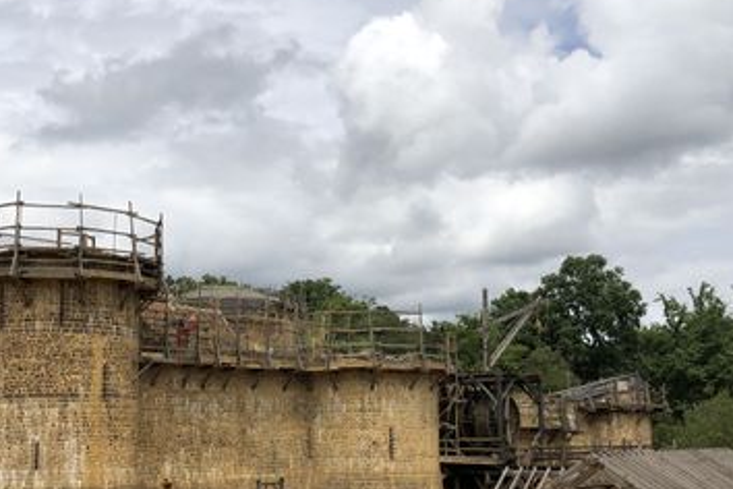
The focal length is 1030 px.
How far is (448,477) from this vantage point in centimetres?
3702

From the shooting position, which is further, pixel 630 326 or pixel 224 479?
pixel 630 326

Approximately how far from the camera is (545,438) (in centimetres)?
3945

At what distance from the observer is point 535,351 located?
64.2 meters

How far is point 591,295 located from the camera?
6724 cm

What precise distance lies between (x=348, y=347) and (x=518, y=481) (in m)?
7.57

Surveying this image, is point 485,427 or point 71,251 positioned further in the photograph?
point 485,427

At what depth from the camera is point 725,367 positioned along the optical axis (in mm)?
57446

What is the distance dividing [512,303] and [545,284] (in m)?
2.64

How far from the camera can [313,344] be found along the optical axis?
33509 millimetres

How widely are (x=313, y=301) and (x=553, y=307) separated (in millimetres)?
19552

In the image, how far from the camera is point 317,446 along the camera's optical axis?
32.7 m

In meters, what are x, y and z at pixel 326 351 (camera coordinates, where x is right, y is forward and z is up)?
(-1.30, 32.93, -3.44)

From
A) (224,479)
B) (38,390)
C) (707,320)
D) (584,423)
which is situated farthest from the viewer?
(707,320)

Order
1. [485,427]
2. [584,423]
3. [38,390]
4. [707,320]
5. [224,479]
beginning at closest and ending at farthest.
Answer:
[38,390] < [224,479] < [485,427] < [584,423] < [707,320]

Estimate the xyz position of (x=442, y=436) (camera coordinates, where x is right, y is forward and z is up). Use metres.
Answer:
(2.76, 37.51, -7.01)

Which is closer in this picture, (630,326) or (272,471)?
(272,471)

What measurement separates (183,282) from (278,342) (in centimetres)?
2361

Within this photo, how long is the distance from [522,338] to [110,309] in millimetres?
44634

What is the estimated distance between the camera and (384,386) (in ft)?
108

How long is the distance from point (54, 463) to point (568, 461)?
17.9 meters

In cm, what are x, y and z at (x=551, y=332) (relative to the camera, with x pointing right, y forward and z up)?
(1204, 6740, -576)

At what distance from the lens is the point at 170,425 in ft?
95.6
